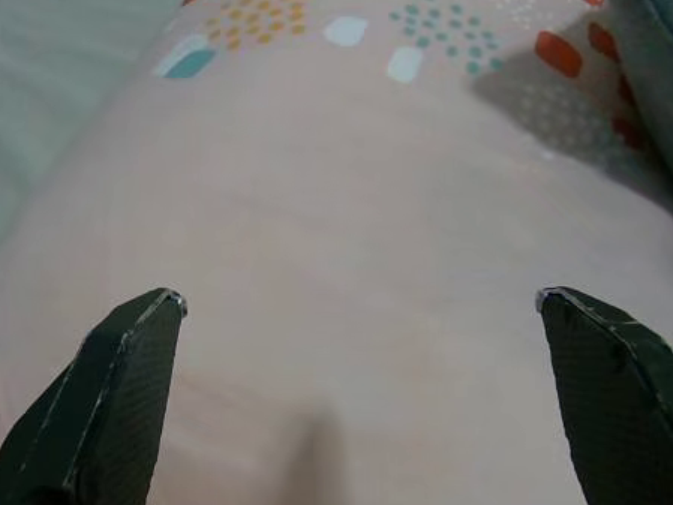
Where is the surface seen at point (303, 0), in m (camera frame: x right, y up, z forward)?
(-0.017, 0.129, 0.310)

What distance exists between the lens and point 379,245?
235mm

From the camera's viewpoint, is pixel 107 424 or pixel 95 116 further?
pixel 95 116

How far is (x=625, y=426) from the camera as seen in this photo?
8.2 centimetres

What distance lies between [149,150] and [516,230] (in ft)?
0.517

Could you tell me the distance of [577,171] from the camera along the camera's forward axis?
11.09 inches

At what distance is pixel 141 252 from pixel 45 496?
0.170m

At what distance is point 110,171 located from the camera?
0.834 ft

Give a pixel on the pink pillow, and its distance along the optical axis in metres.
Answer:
(329, 276), 0.225 metres

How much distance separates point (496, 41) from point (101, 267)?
223 millimetres

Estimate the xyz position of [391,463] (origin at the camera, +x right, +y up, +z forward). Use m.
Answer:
(0.017, -0.067, 0.196)

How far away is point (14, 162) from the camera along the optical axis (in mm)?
458

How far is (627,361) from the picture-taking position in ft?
0.275

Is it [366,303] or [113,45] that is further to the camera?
[113,45]

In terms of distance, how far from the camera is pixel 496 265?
23.9 centimetres

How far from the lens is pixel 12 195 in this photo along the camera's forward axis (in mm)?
437

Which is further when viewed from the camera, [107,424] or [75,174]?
[75,174]

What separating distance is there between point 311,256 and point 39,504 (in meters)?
0.167
